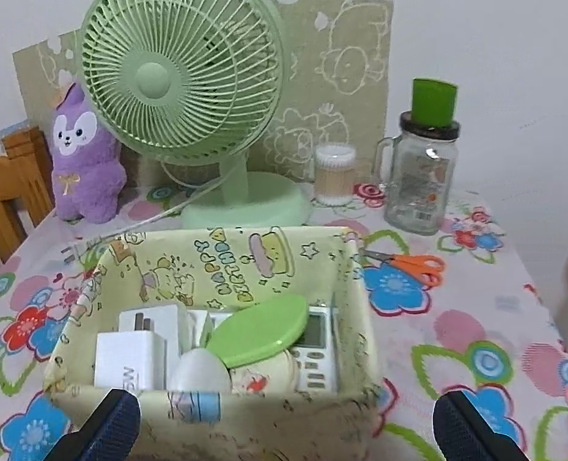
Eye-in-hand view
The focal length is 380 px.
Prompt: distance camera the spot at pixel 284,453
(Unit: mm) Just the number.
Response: 199

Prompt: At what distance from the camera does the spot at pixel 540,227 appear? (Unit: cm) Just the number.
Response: 59.3

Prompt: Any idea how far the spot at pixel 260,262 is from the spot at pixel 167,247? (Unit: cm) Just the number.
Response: 7.7

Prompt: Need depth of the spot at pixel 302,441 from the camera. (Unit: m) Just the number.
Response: 0.189

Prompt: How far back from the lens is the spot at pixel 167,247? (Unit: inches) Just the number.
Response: 11.7

